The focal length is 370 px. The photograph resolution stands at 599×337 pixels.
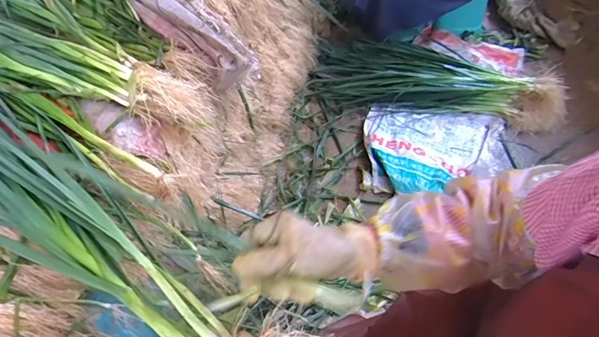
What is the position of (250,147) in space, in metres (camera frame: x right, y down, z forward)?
(-0.142, -0.061, 1.056)

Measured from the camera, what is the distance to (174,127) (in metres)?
0.657

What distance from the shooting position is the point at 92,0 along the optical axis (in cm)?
74.1

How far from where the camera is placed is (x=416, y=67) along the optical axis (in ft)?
4.312

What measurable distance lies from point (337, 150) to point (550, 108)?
28.52 inches

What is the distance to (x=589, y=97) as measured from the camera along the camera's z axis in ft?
4.317

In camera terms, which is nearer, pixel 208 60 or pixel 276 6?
pixel 208 60

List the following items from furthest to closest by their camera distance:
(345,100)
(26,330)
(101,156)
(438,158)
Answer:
(345,100) → (438,158) → (101,156) → (26,330)

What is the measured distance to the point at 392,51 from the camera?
138.8cm

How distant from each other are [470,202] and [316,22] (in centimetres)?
119.7

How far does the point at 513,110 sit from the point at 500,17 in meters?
0.628

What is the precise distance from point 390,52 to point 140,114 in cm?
105.9

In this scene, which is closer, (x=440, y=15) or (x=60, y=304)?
(x=60, y=304)

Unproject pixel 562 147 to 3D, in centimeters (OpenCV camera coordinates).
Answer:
(85.6, -7.0, 119.7)

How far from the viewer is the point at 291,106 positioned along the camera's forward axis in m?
1.222

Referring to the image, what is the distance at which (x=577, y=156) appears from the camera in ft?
3.913

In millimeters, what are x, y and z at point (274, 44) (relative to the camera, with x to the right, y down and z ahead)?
(-80, -392, 1161)

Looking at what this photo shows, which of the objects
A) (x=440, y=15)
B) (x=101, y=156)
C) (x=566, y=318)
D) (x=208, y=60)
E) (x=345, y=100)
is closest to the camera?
(x=566, y=318)

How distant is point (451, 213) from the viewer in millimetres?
417

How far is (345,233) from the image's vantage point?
0.383 metres

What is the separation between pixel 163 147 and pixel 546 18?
68.58 inches

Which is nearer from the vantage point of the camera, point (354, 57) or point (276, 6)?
point (276, 6)

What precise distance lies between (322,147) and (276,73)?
28.1cm
